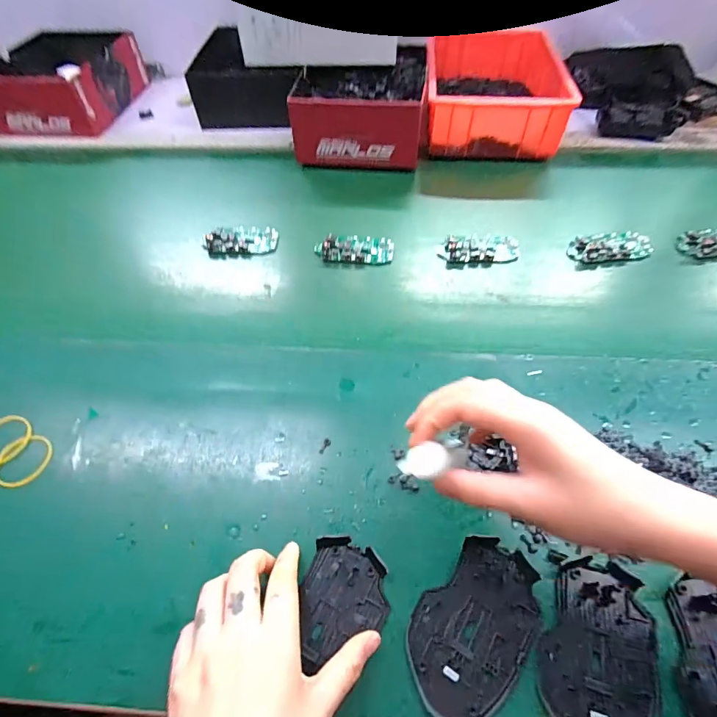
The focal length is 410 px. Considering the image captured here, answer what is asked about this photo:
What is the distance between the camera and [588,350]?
0.427 metres

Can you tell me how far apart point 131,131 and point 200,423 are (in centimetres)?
61.4

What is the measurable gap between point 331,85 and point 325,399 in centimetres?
54.0

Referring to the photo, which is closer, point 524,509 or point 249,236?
point 524,509

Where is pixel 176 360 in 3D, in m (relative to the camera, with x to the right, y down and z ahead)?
(-0.191, 0.002, 0.434)

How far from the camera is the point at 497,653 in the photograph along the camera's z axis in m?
0.285

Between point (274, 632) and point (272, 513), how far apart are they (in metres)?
0.104

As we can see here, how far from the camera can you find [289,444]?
1.230 ft

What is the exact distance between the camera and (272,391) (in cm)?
40.1

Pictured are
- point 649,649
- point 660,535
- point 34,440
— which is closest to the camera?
point 660,535

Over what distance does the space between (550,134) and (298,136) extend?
362 millimetres

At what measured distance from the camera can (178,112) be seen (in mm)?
763

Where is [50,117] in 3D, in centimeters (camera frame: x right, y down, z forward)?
(-52.2, -40.9, 70.0)

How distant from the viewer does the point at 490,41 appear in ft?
2.418

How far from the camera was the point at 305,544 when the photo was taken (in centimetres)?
32.9

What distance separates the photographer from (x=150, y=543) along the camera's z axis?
33.5 cm

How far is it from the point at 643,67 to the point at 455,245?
535mm

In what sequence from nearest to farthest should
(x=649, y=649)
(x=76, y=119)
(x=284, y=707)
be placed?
1. (x=284, y=707)
2. (x=649, y=649)
3. (x=76, y=119)

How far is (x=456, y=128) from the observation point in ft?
1.975

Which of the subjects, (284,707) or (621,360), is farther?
(621,360)

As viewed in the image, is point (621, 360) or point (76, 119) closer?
point (621, 360)

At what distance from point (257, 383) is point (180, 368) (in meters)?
0.087

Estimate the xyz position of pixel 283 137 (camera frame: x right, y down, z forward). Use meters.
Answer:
(-0.125, -0.369, 0.691)
